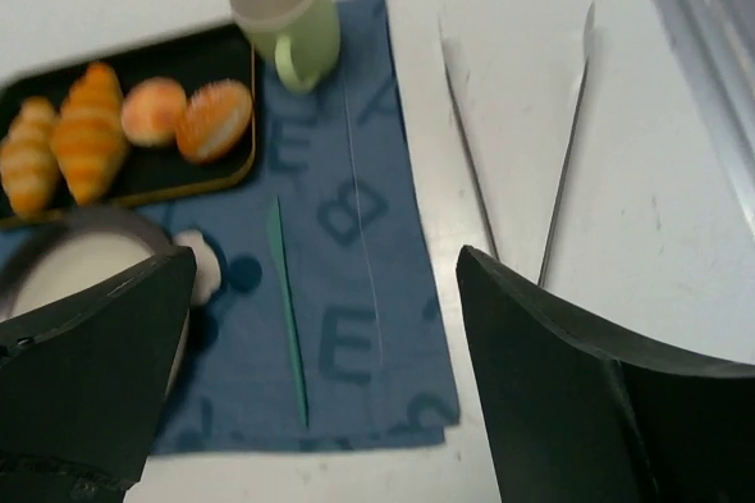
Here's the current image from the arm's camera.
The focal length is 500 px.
For someone standing behind the camera and looking the same way, is the pale round bun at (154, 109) to their right or left? left
To push the pale round bun toward the gripper, which side of it should your hand go on, left or right, as seen from the camera? left
After exchanging the two side halves of this picture, would the left half contain the part of the black rectangular tray at (154, 175)? no
